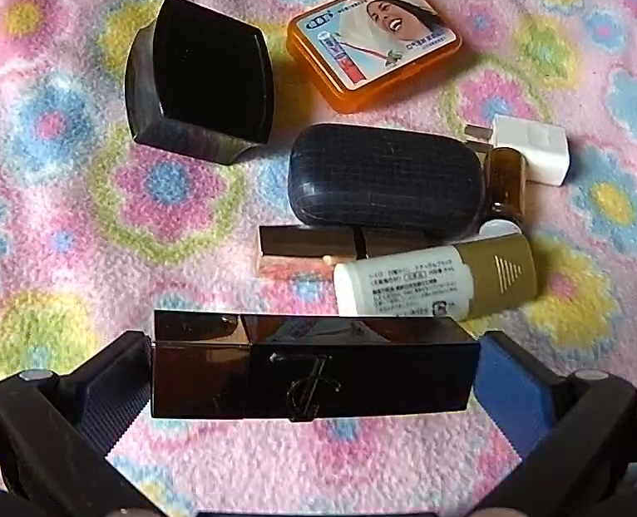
Checking: how far is the gold lipstick @ [305, 243] from the small amber bottle @ [505, 180]? [mm] Reply in plain English. Around 105mm, point to point.
nearer the camera? the dark grid-patterned case @ [384, 176] or point [256, 386]
Reply in plain English. Point [256, 386], by the look of it.
What's the range from the camera to the gold lipstick @ [305, 243]? [mm] Reply in plain English. Close to 241mm.
